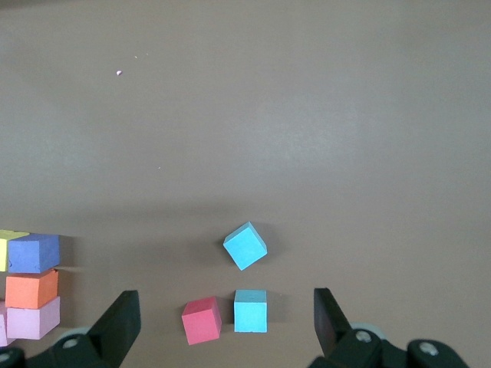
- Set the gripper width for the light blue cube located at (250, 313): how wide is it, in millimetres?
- Approximately 61 millimetres.
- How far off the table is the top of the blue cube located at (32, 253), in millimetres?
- It reaches 63 millimetres.
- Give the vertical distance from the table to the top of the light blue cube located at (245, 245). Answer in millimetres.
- It reaches 58 millimetres.
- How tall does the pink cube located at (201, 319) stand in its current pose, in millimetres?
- Its top is 58 millimetres up.
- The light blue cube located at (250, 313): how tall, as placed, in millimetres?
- It stands 55 millimetres high.
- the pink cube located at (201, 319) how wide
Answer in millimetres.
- About 69 millimetres.
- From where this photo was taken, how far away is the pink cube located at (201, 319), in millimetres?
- Roughly 556 millimetres.
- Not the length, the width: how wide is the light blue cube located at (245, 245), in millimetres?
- I'd put it at 65 millimetres.
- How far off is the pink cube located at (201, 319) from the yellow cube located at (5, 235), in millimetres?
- Around 415 millimetres, point to point.
